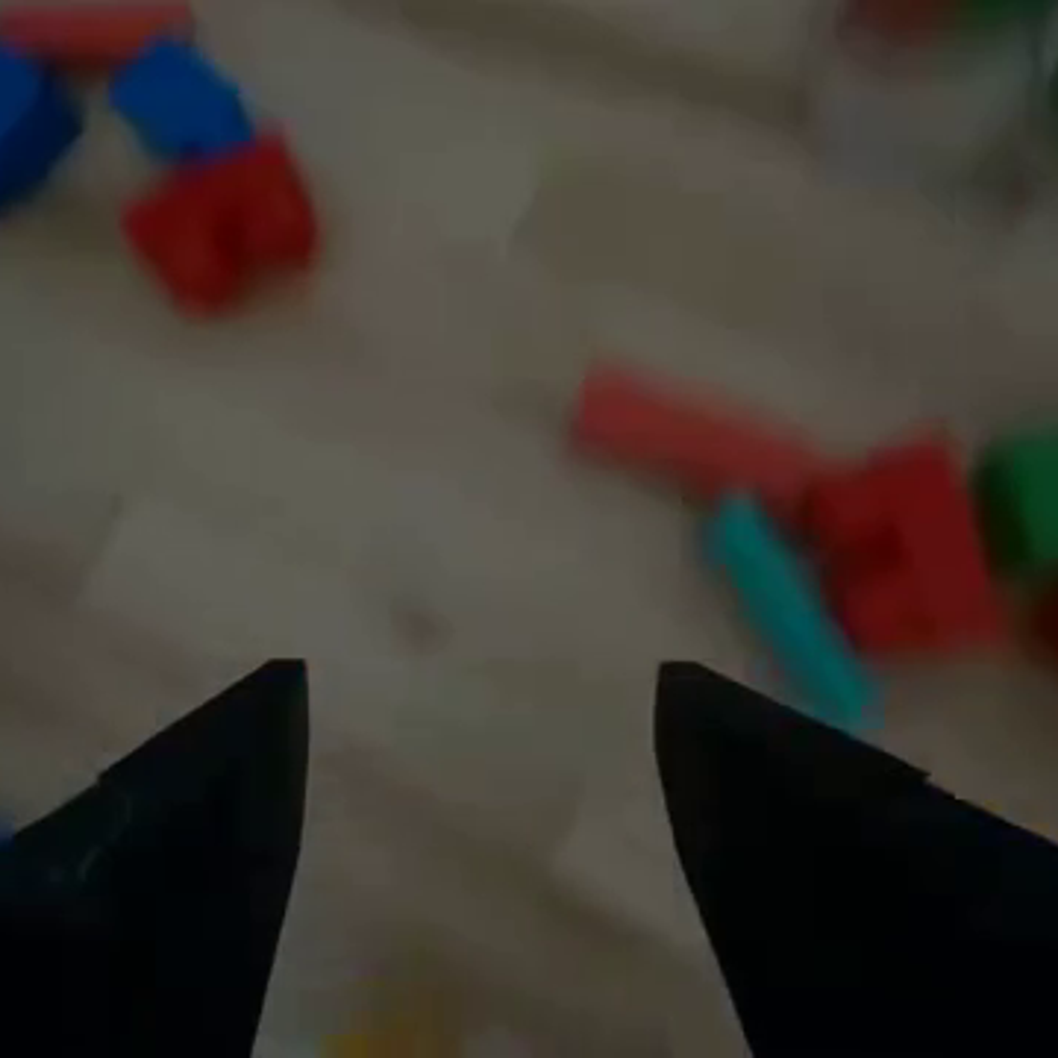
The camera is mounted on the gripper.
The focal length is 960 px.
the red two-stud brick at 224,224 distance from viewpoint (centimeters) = 32.8
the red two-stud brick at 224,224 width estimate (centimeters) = 5.9
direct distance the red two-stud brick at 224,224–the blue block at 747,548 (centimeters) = 20.3
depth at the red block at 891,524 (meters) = 0.282
